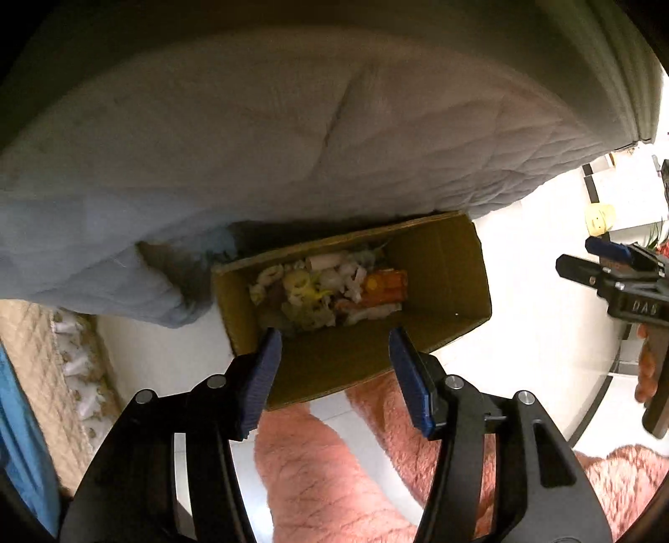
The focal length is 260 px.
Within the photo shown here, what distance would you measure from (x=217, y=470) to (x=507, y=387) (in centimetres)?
115.8

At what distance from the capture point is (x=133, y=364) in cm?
51.5

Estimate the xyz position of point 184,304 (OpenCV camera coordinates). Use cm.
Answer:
(-20.8, 4.6, 30.6)

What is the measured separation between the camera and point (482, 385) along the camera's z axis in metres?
0.764

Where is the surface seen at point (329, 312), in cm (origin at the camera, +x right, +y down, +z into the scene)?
(-1.5, 9.6, 58.9)

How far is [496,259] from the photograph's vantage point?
805mm

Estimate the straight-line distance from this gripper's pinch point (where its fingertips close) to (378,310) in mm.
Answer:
457

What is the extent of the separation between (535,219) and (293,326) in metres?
1.036

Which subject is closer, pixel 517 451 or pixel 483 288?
pixel 517 451

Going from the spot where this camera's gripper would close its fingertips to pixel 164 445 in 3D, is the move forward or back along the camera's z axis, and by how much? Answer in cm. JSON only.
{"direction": "back", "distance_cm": 8.0}

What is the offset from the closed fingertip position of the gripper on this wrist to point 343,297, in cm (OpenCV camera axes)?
(1.6, 2.7, 46.4)

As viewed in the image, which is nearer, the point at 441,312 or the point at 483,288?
the point at 483,288

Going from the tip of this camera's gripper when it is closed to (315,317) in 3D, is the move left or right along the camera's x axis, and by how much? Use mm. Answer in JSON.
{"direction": "left", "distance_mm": 47}

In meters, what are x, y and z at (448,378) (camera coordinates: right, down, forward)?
(0.037, 0.035, 0.074)

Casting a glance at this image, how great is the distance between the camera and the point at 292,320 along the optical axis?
22.44 inches

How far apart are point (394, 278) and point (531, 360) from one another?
2.839 feet

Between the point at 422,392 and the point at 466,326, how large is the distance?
354 millimetres

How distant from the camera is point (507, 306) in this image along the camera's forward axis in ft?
2.674

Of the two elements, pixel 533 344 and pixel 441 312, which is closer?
pixel 441 312

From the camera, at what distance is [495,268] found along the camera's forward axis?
80.2cm

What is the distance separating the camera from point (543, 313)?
858mm

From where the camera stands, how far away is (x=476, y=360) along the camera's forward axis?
0.760 meters

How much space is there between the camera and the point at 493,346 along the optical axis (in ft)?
2.581

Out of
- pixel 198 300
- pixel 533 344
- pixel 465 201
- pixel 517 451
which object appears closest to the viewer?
pixel 517 451

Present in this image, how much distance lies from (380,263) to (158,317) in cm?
47.3

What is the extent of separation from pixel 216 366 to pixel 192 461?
0.650m

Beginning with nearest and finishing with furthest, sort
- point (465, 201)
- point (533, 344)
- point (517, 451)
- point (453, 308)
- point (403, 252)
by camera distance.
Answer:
point (517, 451) < point (465, 201) < point (453, 308) < point (403, 252) < point (533, 344)
